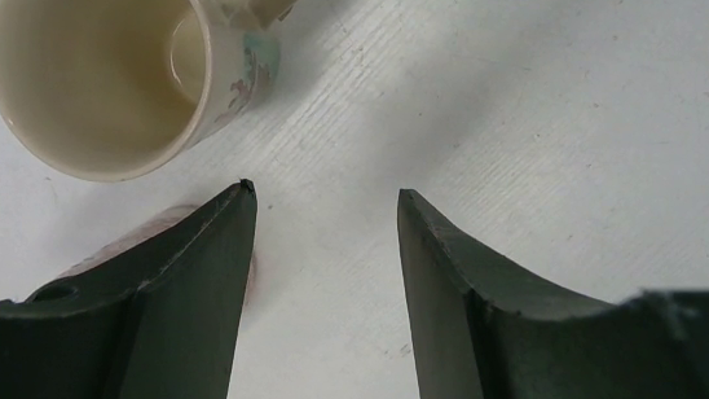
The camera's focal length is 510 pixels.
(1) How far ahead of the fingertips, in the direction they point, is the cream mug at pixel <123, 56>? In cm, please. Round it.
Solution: The cream mug at pixel <123, 56> is 12 cm ahead.
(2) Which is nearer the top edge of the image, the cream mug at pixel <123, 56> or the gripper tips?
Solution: The cream mug at pixel <123, 56> is nearer the top of the image than the gripper tips.
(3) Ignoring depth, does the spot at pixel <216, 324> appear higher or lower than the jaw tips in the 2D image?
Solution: In the 2D image, the spot at pixel <216, 324> appears lower than the jaw tips.
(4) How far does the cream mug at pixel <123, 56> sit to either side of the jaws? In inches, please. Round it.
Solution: Maybe 4 in left.
